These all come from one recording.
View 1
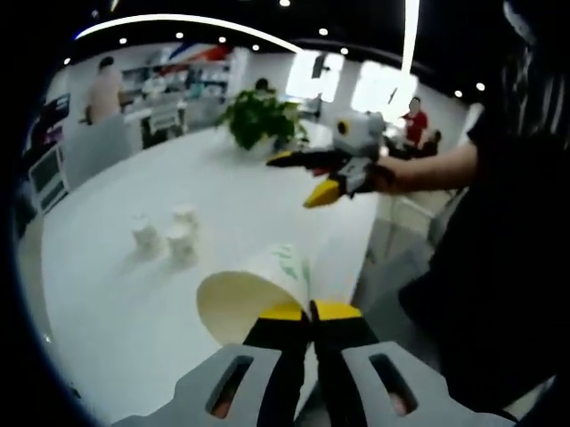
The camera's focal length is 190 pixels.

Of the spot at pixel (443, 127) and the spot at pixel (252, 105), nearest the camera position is the spot at pixel (252, 105).
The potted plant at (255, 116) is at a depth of 62.3 centimeters.
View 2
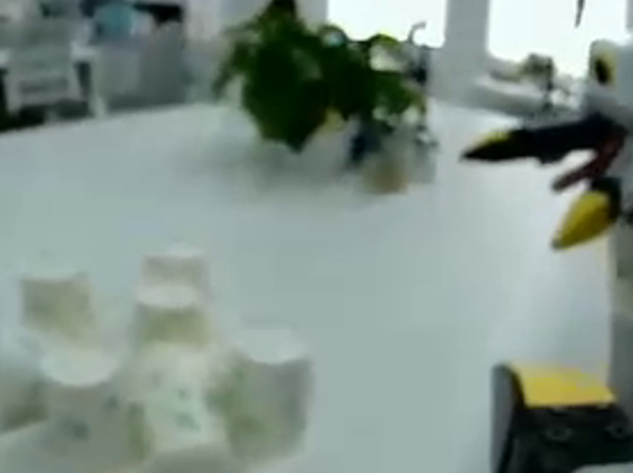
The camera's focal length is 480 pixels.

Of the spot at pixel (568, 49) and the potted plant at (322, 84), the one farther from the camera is the spot at pixel (568, 49).
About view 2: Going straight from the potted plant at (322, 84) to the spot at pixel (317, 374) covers 51.4 centimeters.
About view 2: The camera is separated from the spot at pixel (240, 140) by 109.7 centimeters.
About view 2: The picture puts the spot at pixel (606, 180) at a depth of 28.9 centimeters.
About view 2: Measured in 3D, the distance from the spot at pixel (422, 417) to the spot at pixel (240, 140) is 85.3 centimeters.
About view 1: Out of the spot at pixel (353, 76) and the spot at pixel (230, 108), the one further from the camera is the spot at pixel (353, 76).
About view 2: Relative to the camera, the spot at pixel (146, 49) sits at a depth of 282.7 centimeters.
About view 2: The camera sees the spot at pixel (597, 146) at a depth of 35.7 centimeters.
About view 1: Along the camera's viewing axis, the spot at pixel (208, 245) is 40.1 centimeters out.
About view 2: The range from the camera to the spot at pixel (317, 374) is 41.3 centimeters.
